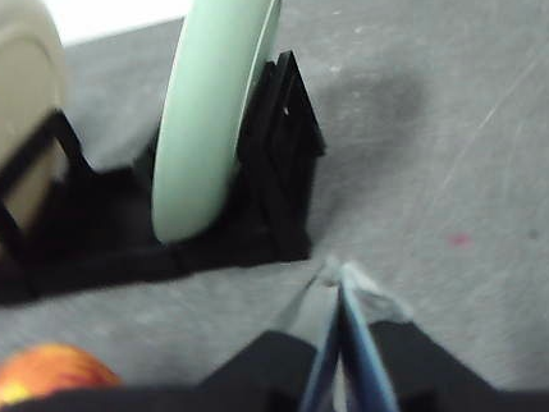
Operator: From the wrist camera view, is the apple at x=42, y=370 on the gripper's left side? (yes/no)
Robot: yes
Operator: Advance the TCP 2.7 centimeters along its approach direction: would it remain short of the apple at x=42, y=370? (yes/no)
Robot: yes
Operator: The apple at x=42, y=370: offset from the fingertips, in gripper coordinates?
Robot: left by 11.3 centimeters, then down by 7.9 centimeters, then forward by 6.1 centimeters
